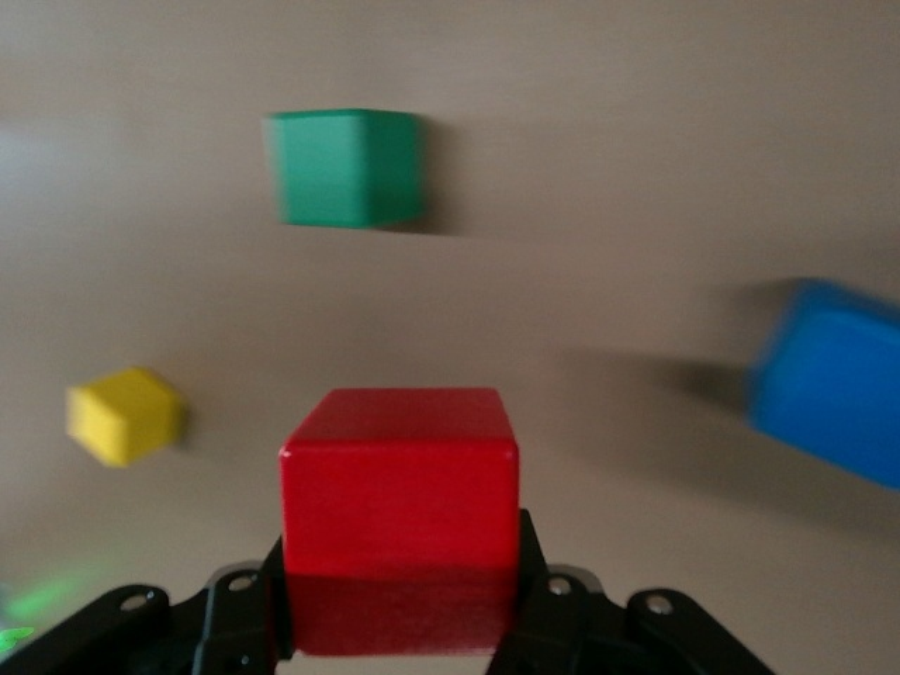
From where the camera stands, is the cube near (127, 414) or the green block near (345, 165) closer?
the green block

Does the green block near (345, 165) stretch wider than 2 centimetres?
yes

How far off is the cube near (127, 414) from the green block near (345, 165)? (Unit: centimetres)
27.2 centimetres

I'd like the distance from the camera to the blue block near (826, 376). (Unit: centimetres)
17.2 centimetres

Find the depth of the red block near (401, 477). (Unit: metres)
0.114 metres

